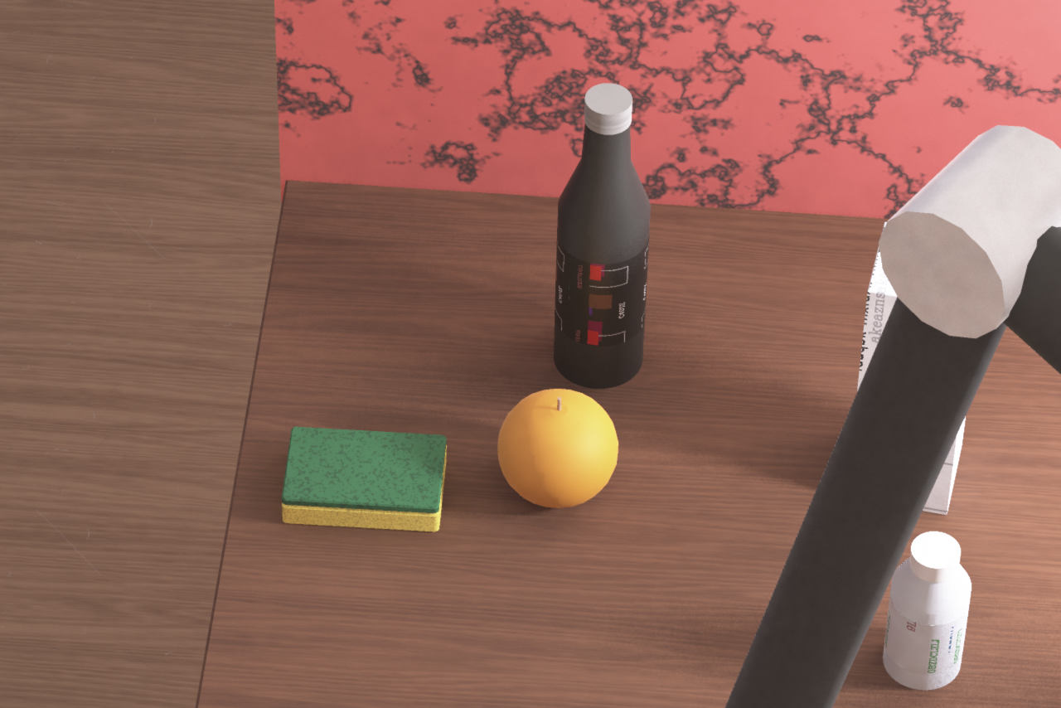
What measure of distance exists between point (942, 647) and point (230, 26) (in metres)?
1.736

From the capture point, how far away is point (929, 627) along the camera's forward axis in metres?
2.571

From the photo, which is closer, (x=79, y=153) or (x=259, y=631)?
(x=259, y=631)

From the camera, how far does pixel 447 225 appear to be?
114.25 inches

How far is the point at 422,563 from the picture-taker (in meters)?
2.681

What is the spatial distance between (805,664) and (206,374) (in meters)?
1.721

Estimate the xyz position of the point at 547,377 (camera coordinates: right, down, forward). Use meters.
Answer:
(0.011, 0.016, 2.800)

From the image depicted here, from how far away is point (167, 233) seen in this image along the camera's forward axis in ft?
12.941

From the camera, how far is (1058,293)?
1.880 m

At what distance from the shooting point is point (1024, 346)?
2828 millimetres

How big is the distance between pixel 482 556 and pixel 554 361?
7.18 inches

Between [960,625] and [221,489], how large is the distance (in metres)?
1.254

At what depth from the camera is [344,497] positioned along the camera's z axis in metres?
2.687

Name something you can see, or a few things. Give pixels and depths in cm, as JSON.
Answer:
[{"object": "bottle", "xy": [602, 251], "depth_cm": 270.3}]

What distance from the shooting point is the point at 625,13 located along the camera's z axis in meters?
2.862

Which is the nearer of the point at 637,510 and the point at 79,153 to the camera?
the point at 637,510

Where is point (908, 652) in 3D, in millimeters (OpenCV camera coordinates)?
(233, 184, 2593)
